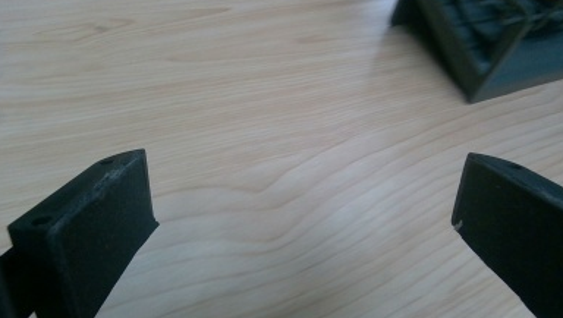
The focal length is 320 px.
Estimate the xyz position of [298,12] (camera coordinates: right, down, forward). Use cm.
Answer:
(1.3, -11.8, 25.3)

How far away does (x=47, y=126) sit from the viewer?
16.2 cm

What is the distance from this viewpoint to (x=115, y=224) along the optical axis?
72 mm

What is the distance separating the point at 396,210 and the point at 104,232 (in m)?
0.130

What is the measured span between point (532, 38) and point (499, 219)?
0.216m

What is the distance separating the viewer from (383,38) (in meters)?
0.243

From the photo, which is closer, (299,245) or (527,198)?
(527,198)

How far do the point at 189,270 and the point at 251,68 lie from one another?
0.132 metres

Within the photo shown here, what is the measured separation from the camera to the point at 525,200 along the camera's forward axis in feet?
0.233

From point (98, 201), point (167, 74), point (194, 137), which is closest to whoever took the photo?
point (98, 201)

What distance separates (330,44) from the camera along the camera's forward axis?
0.759 feet

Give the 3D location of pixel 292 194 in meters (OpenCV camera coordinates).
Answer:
(0.005, 0.017, 0.156)

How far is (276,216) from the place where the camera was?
0.488ft

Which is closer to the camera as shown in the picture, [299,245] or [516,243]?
[516,243]

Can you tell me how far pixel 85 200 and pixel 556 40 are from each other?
30.2 cm

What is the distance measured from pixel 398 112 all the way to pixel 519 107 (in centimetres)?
8.7

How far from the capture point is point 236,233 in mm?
142

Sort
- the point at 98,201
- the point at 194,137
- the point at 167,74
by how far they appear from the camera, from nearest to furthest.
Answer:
1. the point at 98,201
2. the point at 194,137
3. the point at 167,74

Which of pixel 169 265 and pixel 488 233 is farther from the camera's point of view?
pixel 169 265

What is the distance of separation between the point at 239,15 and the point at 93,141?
14.5 centimetres

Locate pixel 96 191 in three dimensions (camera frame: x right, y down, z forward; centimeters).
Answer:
(-3.9, 0.7, 6.6)

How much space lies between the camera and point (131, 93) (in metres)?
0.183

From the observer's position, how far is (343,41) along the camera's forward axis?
23.6 cm
